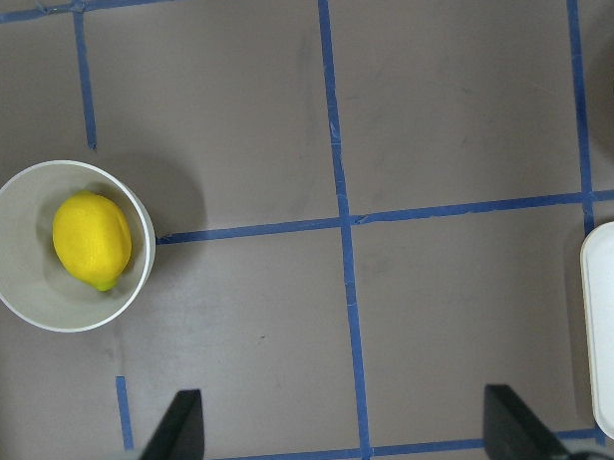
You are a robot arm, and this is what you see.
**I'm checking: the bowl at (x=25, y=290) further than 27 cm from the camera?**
Yes

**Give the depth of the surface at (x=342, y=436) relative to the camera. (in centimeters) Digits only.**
47.7

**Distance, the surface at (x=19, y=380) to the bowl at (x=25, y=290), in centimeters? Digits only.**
12.3

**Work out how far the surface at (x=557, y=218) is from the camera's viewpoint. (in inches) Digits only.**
17.9

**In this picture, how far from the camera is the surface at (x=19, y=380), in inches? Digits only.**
19.2

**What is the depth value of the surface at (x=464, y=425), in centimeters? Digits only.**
47.1

